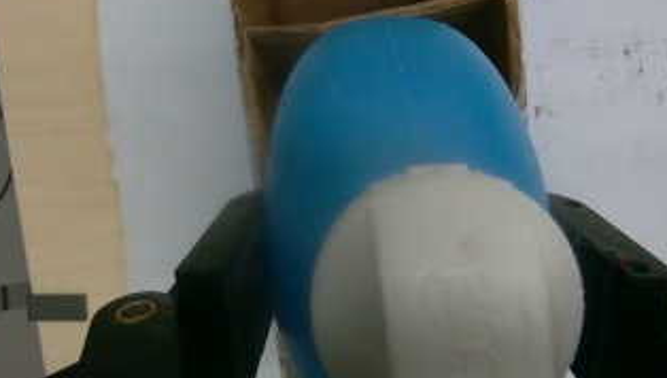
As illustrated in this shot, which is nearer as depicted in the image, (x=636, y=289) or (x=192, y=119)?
(x=636, y=289)

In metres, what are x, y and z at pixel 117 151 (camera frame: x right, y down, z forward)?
(-0.153, -0.026, 0.333)

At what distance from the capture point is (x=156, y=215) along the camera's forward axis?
33.3 centimetres

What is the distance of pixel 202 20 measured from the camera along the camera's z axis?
0.32m

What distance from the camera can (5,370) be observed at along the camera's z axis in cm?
99.8

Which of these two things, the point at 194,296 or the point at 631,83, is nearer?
the point at 194,296

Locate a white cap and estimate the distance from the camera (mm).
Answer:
(449, 296), 52 mm

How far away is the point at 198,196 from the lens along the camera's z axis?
33.0 centimetres

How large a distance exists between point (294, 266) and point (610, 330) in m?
0.05

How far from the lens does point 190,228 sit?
0.33m

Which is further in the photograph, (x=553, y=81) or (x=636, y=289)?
(x=553, y=81)

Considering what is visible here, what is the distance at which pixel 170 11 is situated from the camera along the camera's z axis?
32.4 cm

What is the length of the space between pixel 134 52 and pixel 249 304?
0.30m

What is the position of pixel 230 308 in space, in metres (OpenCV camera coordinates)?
(-0.016, 0.018, 0.071)

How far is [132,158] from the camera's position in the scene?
33.2 cm

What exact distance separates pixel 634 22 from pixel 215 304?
1.192 feet

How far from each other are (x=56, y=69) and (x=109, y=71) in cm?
4.3

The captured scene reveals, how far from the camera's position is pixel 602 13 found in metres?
0.32
